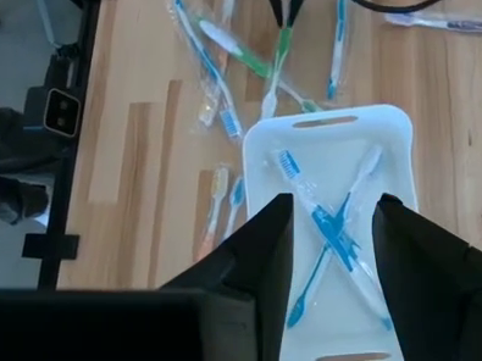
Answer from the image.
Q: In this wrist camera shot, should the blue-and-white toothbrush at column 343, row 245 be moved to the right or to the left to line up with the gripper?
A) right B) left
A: B
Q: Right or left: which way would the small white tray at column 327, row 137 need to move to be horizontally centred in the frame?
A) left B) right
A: A
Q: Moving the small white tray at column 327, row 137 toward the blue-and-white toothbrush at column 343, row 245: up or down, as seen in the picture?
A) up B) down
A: B
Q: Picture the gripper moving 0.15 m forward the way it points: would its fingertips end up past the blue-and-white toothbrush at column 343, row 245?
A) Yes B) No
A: B
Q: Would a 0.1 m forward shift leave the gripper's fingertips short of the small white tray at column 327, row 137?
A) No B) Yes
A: B
